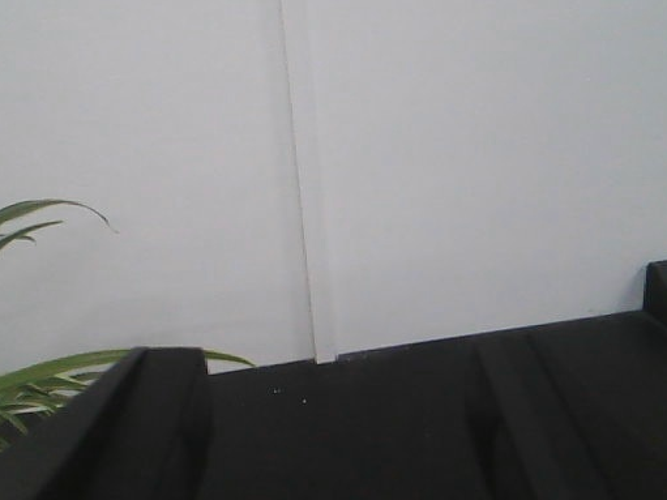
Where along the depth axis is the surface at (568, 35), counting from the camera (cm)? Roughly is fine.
73 centimetres.
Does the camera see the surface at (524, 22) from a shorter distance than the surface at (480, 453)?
No.
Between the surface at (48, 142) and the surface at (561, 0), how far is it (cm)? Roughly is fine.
58 centimetres.
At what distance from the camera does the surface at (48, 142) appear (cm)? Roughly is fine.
68 centimetres.
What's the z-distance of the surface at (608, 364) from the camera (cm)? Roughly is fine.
77 centimetres.
